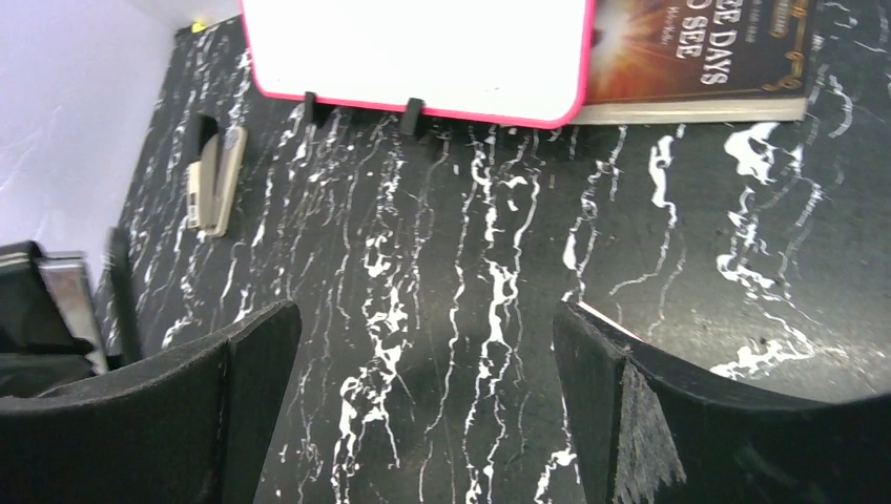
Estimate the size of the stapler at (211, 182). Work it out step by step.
Actual size ≈ 13.3 cm
Edge pixels: (202, 229), (222, 130)
Size in pixels = sqrt((222 - 202)^2 + (229 - 130)^2) = 101 px
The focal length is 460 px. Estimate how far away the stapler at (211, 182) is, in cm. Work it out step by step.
Depth = focal length * actual size / size in pixels = 460 * 13.3 / 101 = 60.6 cm
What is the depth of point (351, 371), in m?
0.410
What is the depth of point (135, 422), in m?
0.070
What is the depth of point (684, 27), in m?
0.319
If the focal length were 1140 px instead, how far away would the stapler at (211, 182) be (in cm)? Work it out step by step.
Depth = focal length * actual size / size in pixels = 1140 * 13.3 / 101 = 150.1 cm
